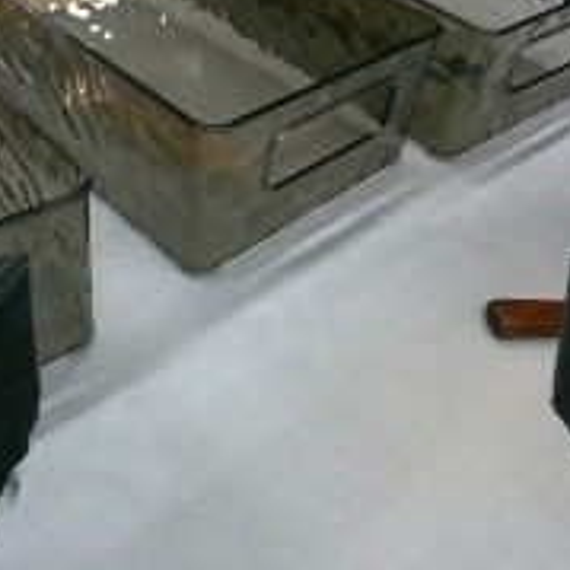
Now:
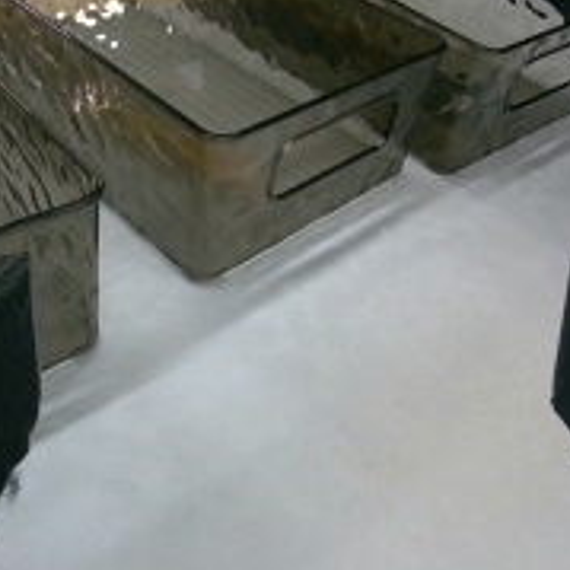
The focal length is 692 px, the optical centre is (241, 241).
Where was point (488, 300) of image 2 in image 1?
[490, 287]
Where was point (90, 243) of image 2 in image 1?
[82, 238]
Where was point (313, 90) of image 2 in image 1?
[309, 77]
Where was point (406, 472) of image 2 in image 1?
[407, 464]
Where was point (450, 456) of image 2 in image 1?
[452, 447]
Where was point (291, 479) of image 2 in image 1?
[291, 473]
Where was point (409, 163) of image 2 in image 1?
[407, 150]
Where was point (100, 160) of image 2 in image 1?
[93, 154]
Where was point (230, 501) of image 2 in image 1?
[230, 497]
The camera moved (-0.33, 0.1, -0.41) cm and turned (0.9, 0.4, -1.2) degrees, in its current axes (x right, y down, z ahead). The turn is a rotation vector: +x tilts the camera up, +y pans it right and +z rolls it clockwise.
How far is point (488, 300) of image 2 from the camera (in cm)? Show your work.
Same point in image 1: (490, 287)
Lens distortion: small
Without the rotation = (490, 287) rotated by (-0.9, -0.4, 1.2) degrees = (484, 303)
Shift in x = 484 − 488 = -4 px, too small to triangulate
Depth ≈ 31.1 cm
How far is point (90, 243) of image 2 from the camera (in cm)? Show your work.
Same point in image 1: (82, 238)
Lens distortion: small
Without the rotation = (82, 238) rotated by (-0.9, -0.4, 1.2) degrees = (77, 245)
Shift in x = 77 − 90 = -13 px
Pixels from centre = 77 − 241 = -164 px
Depth = (focal length × move right − pixels from centre × move ahead) / shift = (692 × (-0.33) − (-164) × (-0.41)) / (-13) = (-228.36 − 67.24) / (-13) = -295.6 / (-13) = 22.7 cm
